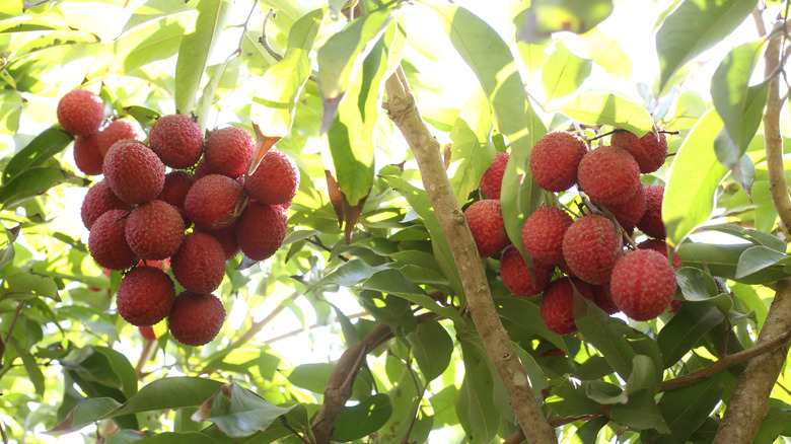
- Compare the depth of the ripe lychee at pixel <643, 284> and the bunch of red lychee at pixel <175, 211>. Which is farther?
= bunch of red lychee
- Compare the depth of the surface at <720, 86> and the surface at <620, 128>. Which is farther?
= surface at <620, 128>
- what depth is the green leaf at pixel <693, 180> at
Give it in cm. Digits only.
= 48.8
